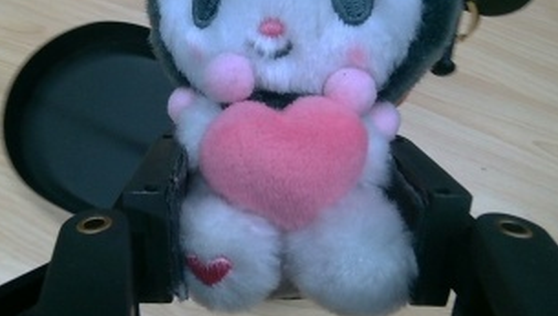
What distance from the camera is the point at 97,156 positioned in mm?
304

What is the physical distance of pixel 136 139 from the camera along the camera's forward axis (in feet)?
1.02

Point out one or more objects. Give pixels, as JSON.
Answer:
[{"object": "small plush toy", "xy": [280, 117]}]

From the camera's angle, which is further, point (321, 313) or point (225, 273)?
point (321, 313)

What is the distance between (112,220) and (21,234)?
276 millimetres

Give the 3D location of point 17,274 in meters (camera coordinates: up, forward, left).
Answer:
(-0.086, 0.278, 0.192)

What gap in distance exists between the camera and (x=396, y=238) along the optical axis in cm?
7.6

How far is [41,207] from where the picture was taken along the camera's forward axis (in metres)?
0.29

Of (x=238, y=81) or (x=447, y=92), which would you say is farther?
(x=447, y=92)

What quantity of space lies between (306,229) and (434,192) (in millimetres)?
24

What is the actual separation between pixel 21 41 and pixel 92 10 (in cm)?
6.7

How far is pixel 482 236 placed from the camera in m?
0.07

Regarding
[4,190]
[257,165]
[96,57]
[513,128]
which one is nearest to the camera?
[257,165]

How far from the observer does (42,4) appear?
1.101 feet

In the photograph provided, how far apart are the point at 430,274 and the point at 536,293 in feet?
0.07

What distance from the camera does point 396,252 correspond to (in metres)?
0.07

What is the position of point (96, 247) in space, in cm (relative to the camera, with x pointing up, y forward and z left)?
(-1.4, 6.1, 2.9)

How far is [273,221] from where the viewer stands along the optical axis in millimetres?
74
